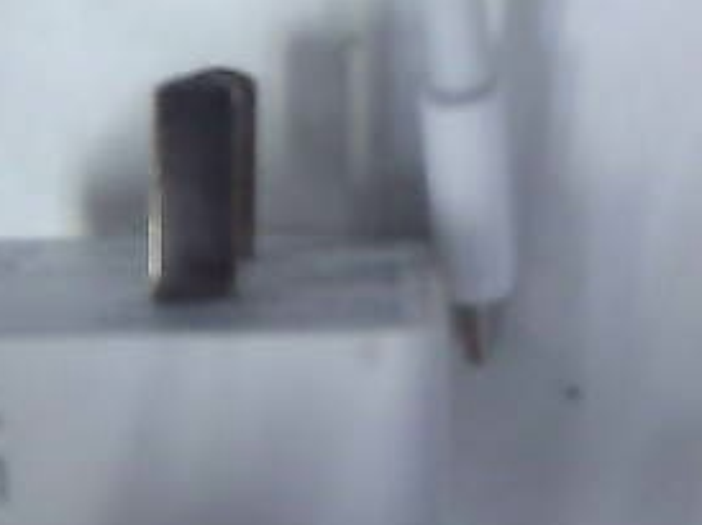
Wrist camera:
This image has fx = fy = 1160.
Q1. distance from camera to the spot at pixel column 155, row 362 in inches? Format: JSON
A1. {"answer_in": 2.7}

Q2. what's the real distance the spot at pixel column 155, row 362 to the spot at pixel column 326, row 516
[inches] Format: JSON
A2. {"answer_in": 0.5}

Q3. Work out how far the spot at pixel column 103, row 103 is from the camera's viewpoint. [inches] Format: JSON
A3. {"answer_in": 4.3}

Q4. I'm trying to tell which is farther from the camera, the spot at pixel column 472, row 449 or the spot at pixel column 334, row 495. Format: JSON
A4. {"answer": "spot at pixel column 472, row 449"}

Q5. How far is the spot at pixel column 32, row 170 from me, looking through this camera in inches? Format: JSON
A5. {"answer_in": 4.5}

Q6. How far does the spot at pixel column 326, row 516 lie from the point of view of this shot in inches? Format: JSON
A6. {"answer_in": 2.8}

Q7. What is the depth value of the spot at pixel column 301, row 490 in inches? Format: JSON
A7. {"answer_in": 2.8}

